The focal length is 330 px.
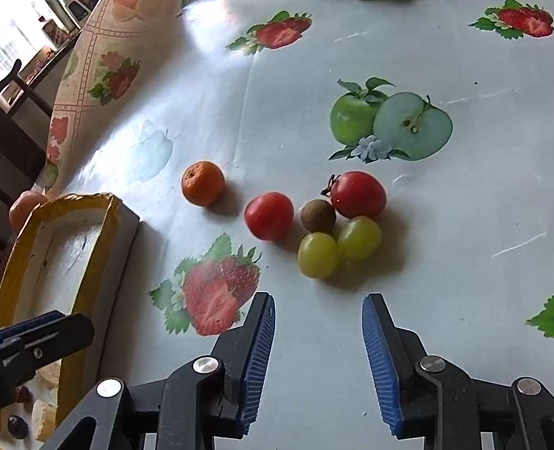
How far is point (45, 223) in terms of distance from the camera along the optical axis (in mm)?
343

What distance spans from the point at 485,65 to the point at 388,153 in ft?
0.40

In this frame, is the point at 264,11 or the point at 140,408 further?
the point at 264,11

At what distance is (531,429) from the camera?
4.5 cm

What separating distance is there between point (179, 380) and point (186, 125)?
0.29 m

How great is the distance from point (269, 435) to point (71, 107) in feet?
1.62

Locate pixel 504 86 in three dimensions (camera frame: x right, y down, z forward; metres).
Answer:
(0.171, -0.107, 0.192)

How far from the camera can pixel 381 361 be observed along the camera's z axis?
84 millimetres

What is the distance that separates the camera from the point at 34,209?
330 mm

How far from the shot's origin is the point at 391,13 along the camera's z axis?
26.9 cm

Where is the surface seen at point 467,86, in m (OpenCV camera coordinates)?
(0.144, -0.107, 0.206)

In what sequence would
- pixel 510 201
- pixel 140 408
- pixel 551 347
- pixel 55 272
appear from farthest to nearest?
pixel 55 272 → pixel 510 201 → pixel 551 347 → pixel 140 408

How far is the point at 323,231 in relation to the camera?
199 mm

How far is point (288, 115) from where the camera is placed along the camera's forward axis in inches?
10.37

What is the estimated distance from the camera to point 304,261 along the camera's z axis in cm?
18.5

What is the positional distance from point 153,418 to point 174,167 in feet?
0.88

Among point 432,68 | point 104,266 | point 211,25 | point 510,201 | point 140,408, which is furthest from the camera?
point 211,25

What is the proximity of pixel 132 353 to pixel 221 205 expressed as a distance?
5.36 inches

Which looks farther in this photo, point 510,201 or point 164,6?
point 164,6

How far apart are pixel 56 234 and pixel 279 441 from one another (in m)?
0.36

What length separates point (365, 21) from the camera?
27.5 centimetres

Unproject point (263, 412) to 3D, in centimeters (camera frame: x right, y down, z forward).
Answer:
(-1.0, 10.4, 16.3)

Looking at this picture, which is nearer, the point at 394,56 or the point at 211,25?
the point at 394,56
